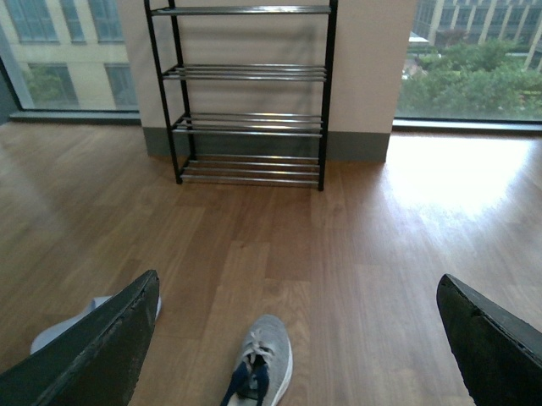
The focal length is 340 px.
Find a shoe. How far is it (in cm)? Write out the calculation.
Position in the image: (262, 374)
Endpoints: (238, 357), (290, 376)
Size in the image = sqrt((290 - 238)^2 + (376 - 357)^2) = 55 px
Real size ≈ 8.9 cm
Depth = focal length * real size / size in the image = 340 * 8.9 / 55 = 55.0 cm
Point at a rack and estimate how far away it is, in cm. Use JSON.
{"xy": [264, 168], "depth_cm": 123.0}
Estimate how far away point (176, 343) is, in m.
0.638
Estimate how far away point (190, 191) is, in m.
1.088
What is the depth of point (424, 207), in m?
1.010
